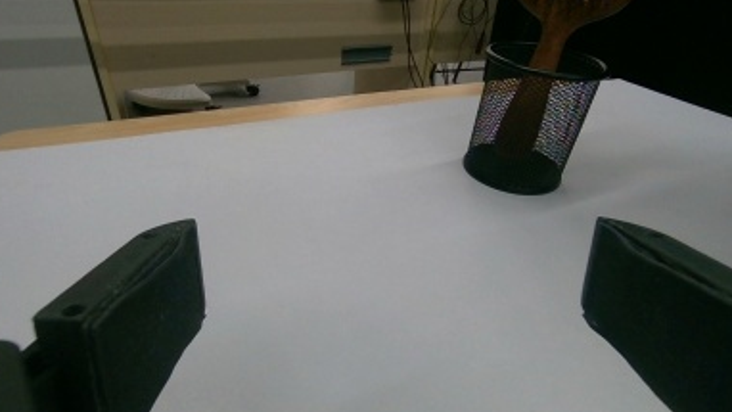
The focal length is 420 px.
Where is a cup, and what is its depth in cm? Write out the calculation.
Position in the image: (533, 100)
Endpoints: (518, 192), (544, 72)
Size in the image = √((544 - 518)² + (192 - 72)²) = 123 px
True size ≈ 9.2 cm
Depth = focal length · true size / size in the image = 420 · 9.2 / 123 = 31.4 cm
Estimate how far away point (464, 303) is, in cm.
22.9
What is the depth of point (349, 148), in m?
0.379
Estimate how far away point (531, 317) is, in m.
0.224
